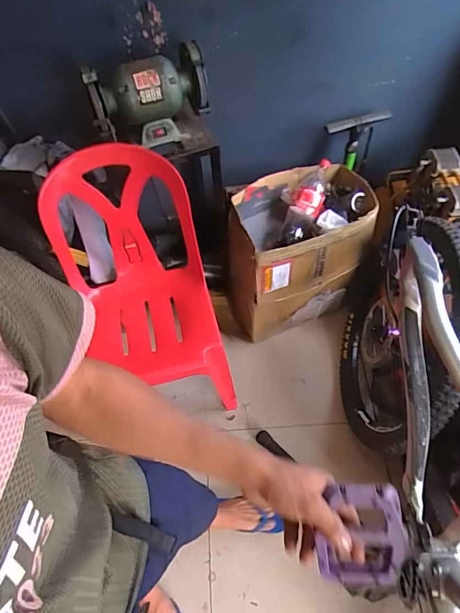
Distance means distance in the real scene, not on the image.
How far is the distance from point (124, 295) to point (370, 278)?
0.88 m

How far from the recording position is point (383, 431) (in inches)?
44.99

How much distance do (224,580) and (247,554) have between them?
0.320 feet

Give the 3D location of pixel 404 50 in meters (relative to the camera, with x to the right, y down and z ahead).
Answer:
(0.507, -0.743, 1.233)

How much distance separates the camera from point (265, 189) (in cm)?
141.1

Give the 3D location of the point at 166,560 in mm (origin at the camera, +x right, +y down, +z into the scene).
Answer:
(-100, 398, 636)

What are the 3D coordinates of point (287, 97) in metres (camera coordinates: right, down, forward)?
(0.177, -0.635, 1.286)

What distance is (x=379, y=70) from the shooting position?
49.62 inches

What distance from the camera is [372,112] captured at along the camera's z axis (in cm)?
129.4

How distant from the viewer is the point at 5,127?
4.252ft

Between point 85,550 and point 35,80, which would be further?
point 35,80

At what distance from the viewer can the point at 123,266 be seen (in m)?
1.27

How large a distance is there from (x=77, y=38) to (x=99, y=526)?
1218mm

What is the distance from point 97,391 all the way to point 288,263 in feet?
2.95

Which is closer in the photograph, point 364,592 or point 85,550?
point 85,550

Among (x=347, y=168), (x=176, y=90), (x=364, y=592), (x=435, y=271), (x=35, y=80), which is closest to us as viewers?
(x=435, y=271)

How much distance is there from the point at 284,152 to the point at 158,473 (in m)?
1.11

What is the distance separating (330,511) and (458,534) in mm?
265

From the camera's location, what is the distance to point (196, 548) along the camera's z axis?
1240 millimetres

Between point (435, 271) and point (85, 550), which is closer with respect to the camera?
point (85, 550)

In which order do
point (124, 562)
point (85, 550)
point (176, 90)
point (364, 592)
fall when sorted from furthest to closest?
point (364, 592)
point (176, 90)
point (124, 562)
point (85, 550)

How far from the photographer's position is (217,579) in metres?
1.20

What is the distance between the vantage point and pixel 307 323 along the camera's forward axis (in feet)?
5.19
